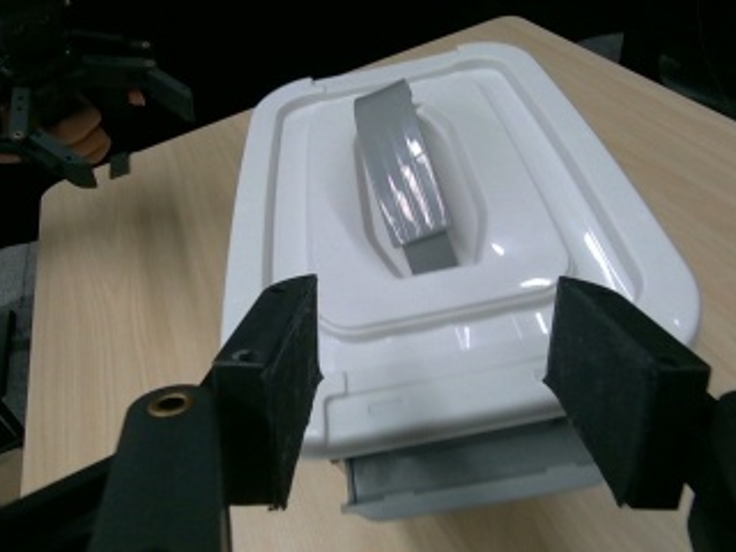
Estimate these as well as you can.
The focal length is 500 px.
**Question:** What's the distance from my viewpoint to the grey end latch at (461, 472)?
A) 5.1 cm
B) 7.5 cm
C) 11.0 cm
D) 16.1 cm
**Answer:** D

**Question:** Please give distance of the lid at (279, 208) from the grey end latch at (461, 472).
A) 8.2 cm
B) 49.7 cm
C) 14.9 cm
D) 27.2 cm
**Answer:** C

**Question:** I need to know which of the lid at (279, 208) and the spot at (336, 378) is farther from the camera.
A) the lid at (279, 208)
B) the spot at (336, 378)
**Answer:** A

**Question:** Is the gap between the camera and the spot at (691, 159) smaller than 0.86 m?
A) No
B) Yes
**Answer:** B

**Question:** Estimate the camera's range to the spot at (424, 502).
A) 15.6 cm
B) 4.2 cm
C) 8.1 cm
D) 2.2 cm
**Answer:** A

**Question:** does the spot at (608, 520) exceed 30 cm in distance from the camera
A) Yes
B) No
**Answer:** B

